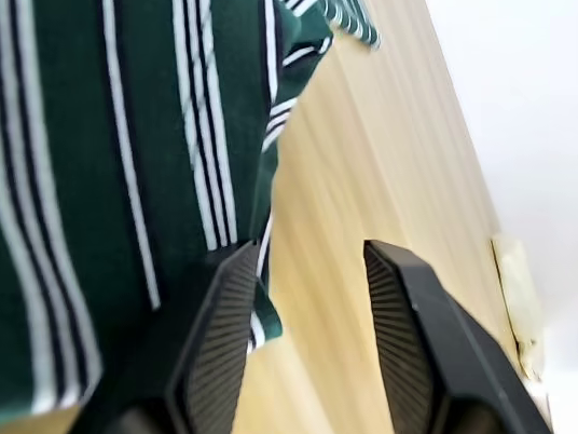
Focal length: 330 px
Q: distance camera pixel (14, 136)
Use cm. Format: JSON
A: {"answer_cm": 6.8}
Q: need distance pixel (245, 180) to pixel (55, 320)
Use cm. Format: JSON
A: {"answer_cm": 6.3}
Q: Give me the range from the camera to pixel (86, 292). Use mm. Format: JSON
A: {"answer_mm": 74}
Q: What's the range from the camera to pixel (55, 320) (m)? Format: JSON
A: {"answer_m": 0.069}
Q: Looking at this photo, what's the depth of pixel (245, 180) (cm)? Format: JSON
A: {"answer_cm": 10.8}
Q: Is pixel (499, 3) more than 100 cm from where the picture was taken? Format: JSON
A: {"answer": false}
